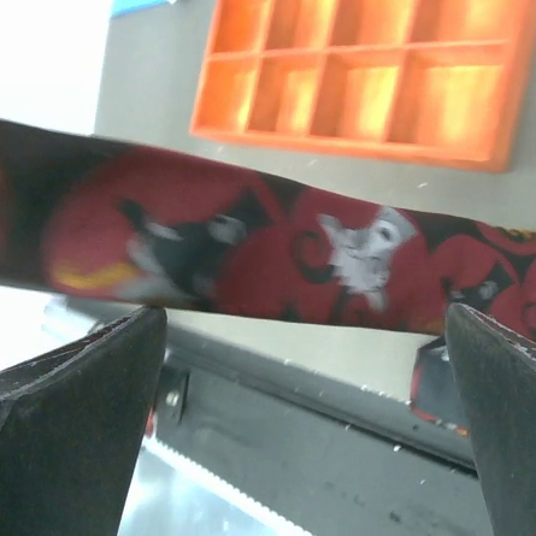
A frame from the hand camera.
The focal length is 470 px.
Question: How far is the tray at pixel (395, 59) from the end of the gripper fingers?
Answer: 34.1 centimeters

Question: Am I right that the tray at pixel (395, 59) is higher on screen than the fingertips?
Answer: yes

